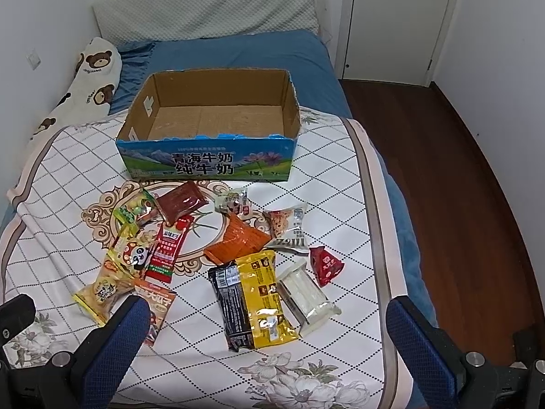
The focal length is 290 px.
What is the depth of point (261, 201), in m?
0.591
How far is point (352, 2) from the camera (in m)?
1.554
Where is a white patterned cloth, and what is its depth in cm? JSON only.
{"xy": [345, 374], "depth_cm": 40.5}
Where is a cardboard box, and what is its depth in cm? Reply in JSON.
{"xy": [222, 123], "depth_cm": 73.6}
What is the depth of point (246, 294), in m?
0.477
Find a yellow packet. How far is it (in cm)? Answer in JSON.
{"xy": [245, 285], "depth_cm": 48.7}
